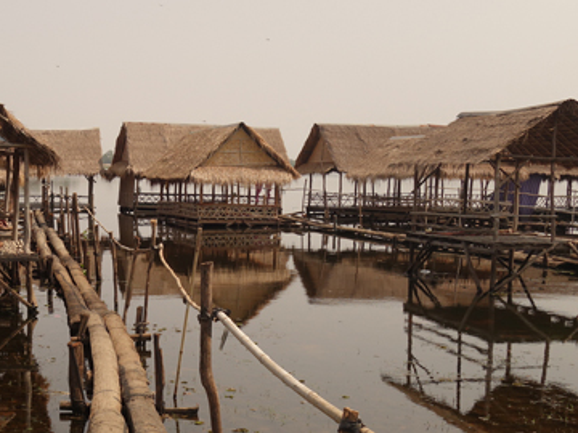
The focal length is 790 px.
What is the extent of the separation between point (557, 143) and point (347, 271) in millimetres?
6849

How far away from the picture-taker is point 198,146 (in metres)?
31.4

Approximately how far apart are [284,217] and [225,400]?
24007mm

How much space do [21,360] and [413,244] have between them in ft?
36.6

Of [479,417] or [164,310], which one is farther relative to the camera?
[164,310]

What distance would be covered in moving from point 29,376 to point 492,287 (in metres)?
9.80

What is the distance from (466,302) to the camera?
59.1 feet

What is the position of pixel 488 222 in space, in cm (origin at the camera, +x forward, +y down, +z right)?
(2222, 20, 518)

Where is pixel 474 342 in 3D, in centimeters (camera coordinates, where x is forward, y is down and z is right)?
(1377, 212, 302)

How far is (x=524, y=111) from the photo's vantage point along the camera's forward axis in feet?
62.0

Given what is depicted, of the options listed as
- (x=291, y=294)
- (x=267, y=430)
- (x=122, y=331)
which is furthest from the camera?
(x=291, y=294)

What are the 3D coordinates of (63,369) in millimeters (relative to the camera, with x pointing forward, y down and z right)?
(10734, 2159, -3165)

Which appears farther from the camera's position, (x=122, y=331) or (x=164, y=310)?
(x=164, y=310)

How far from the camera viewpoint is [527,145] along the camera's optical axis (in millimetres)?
18579

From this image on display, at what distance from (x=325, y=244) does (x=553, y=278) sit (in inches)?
407

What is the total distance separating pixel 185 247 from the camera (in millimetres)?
28155

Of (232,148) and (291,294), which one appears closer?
(291,294)

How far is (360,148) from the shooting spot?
133ft

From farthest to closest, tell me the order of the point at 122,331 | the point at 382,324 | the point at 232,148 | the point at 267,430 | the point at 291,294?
the point at 232,148, the point at 291,294, the point at 382,324, the point at 122,331, the point at 267,430

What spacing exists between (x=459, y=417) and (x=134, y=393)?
3866 mm

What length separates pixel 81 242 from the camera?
71.1ft

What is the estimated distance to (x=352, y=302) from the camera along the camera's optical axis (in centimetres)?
1790

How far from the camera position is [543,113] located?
17.7 m
